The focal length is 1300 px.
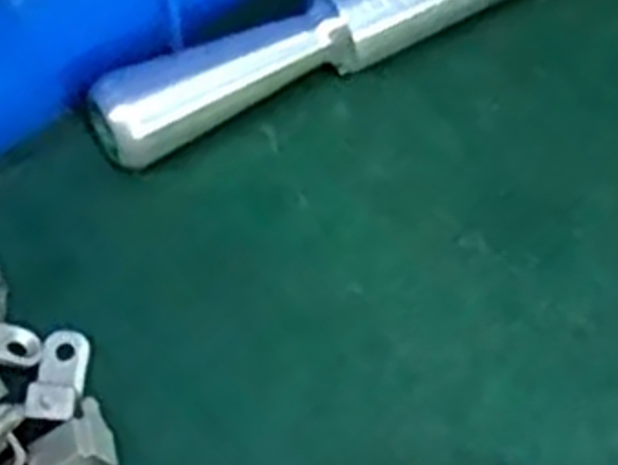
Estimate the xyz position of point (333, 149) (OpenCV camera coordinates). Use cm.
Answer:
(0.6, -2.0, 31.7)

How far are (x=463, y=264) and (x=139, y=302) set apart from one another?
0.248ft

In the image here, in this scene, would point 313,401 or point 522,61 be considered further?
point 522,61

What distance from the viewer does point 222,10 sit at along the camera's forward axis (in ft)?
1.071

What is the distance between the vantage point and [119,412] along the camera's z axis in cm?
28.7

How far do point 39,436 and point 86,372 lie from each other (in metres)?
0.020

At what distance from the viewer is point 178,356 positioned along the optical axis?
29.4 cm

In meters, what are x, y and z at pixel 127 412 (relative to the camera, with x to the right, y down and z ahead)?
(-0.040, 0.039, 0.287)

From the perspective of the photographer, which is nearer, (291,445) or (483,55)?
(291,445)

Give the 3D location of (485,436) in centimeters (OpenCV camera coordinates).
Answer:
(3.9, 4.6, 28.9)

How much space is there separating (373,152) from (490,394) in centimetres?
6.6

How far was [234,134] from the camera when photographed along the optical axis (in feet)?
1.040

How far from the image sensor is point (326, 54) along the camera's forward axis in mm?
315

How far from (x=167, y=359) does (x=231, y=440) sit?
2.3cm

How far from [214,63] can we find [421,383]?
0.090m

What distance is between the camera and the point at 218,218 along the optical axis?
307 mm

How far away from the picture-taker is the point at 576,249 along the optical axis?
30.8 centimetres

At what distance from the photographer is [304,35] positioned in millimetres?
312

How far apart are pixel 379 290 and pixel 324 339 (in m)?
0.018

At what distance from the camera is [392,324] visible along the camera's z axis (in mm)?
299
